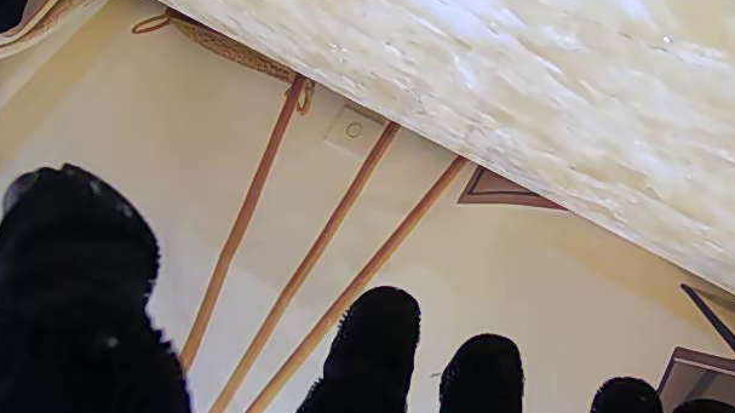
Q1. what is distance of the spot at (x=477, y=38) to the camera
(Unit: centimetres) No need to be exact.
A1. 31cm.

Q2. Is the spot at (x=116, y=126) out past 40cm from the camera? Write 1 for yes and 0 for no.
A2. 1

Q3. Is it the case that the spot at (x=185, y=196) lies farther from the camera than the spot at (x=717, y=130)? Write 1 for yes and 0 for no.
A3. 1

Q4. What depth does the camera see the spot at (x=305, y=365) at, in centimetres? No need to be exact.
A4. 57cm.

Q5. how far away is the spot at (x=177, y=93) from the camera in this shot
(Unit: centimetres) No need to be exact.
A5. 66cm.

